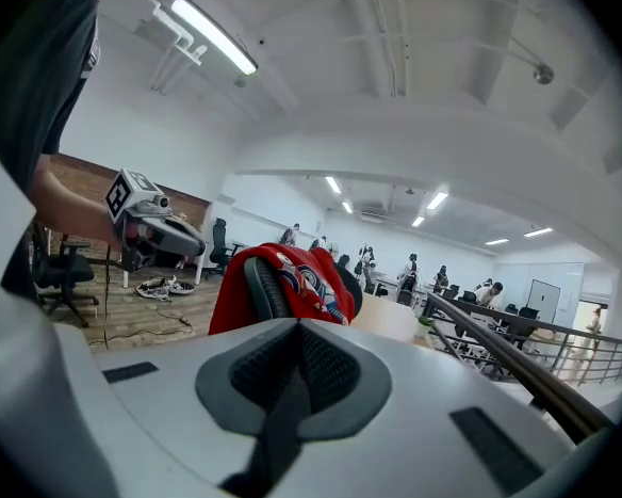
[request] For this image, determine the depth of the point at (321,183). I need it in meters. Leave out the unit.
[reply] 5.38
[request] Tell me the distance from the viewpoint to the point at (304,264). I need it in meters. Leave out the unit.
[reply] 0.23
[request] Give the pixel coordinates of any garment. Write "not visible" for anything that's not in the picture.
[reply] (305,285)
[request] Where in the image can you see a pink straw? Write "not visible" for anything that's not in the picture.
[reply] not visible
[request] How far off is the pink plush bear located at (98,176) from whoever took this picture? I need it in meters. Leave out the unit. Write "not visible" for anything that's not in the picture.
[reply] not visible
